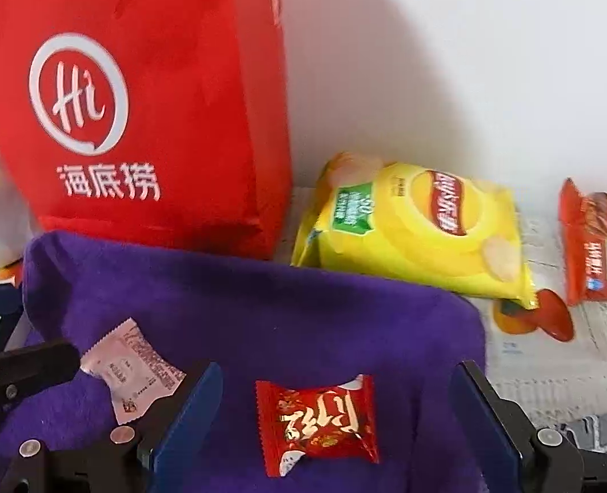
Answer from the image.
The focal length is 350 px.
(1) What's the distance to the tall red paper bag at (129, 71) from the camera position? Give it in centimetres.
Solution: Approx. 15.0 centimeters.
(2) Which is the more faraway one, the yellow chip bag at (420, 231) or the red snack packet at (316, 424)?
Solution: The yellow chip bag.
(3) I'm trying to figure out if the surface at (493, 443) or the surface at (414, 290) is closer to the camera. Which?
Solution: The surface at (493, 443).
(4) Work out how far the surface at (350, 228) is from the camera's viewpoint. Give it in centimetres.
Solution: Approx. 23.6 centimeters.
